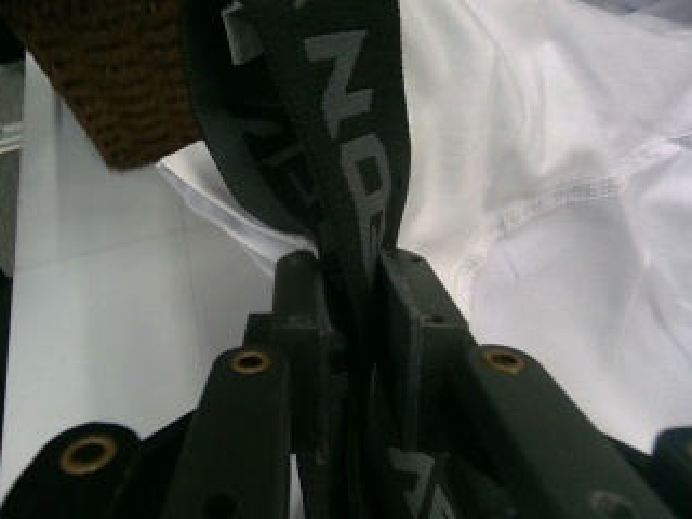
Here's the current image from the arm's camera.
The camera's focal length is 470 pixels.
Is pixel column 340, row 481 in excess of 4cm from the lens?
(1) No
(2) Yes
2
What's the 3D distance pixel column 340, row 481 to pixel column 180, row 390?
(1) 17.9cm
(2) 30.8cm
1
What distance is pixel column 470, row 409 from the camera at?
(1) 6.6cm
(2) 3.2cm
1
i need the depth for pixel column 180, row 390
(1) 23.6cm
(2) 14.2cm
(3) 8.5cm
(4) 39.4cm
1
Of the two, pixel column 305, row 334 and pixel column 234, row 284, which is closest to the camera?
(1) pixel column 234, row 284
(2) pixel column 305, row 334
2
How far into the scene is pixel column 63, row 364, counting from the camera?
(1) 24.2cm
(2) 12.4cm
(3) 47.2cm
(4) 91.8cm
1
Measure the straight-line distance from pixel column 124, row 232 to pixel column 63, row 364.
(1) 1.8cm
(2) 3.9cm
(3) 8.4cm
3
